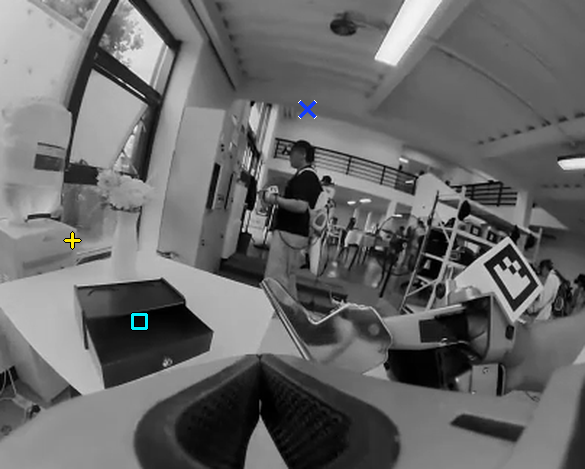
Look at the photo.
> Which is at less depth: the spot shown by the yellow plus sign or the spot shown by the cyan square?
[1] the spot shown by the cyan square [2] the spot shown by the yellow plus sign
1
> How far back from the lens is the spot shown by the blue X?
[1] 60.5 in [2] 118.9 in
2
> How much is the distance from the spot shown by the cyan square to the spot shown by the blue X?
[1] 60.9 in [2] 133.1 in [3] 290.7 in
2
